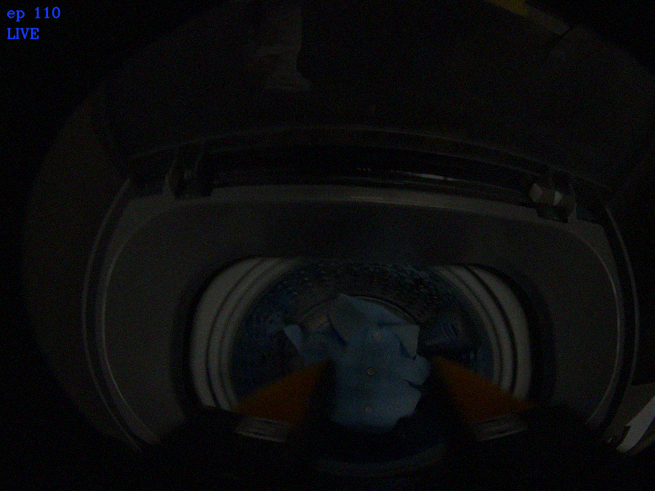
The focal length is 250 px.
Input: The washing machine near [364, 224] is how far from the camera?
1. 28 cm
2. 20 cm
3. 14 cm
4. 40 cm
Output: 3.
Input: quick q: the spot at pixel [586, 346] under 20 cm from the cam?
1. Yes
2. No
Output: 1.
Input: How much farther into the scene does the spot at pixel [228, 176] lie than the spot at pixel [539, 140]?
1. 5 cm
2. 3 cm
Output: 1.
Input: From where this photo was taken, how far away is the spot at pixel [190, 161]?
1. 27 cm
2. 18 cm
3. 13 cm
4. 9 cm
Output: 3.
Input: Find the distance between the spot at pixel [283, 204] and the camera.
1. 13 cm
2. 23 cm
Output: 1.
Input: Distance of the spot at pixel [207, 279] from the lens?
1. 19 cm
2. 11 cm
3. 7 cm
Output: 1.
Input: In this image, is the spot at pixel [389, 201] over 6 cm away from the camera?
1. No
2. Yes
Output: 2.
